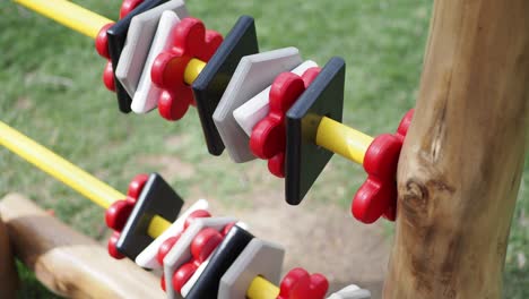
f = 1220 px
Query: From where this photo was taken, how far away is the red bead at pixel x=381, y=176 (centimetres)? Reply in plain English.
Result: The red bead at pixel x=381, y=176 appears at a camera distance of 112.3cm.
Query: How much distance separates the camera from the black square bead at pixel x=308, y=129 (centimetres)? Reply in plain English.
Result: The distance from the camera to the black square bead at pixel x=308, y=129 comes out to 115.2cm.
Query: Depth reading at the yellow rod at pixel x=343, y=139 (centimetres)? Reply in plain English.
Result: By my estimate, the yellow rod at pixel x=343, y=139 is 115.9cm from the camera.
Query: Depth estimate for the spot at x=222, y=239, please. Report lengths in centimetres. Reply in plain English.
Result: The spot at x=222, y=239 lies at roughly 135.8cm from the camera.
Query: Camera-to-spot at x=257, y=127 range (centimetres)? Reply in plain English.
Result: From the lens, the spot at x=257, y=127 is about 117.8cm away.
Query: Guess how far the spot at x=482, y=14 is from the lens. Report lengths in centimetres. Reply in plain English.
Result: From where the picture was taken, the spot at x=482, y=14 is about 98.5cm away.
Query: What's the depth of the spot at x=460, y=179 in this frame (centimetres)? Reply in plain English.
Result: From the lens, the spot at x=460, y=179 is about 105.4cm away.
